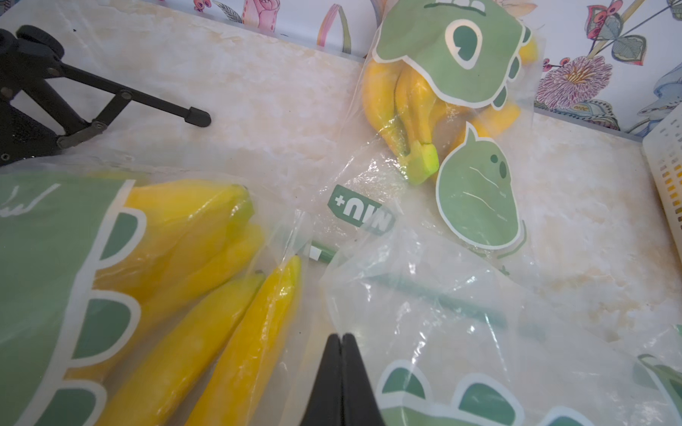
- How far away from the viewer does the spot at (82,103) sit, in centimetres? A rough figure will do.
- 24 cm.
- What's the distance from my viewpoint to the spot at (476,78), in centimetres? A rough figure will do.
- 24 cm.
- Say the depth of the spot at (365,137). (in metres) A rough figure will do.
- 0.29 m.
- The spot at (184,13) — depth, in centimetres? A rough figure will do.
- 32 cm.
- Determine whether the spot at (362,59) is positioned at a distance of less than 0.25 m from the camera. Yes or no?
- No.
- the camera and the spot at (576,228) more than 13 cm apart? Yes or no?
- Yes.
